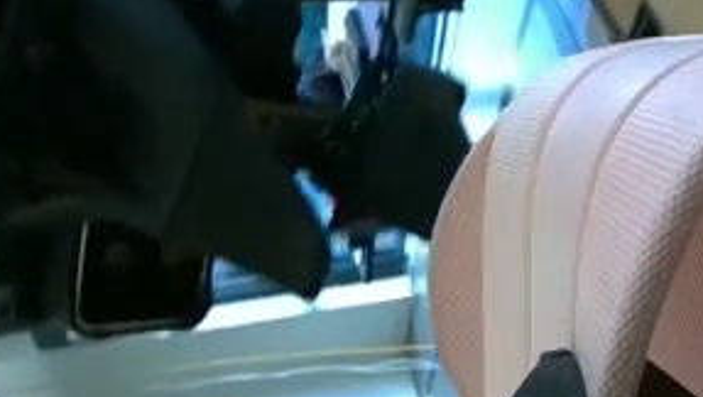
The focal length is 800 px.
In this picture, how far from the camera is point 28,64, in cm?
around 18.3 centimeters
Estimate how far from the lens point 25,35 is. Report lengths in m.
around 0.181 meters
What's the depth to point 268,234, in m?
around 0.178 meters
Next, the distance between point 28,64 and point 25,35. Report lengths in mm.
around 6 millimeters
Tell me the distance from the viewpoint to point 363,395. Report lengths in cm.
around 455.2 centimeters
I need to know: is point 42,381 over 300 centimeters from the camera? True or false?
true
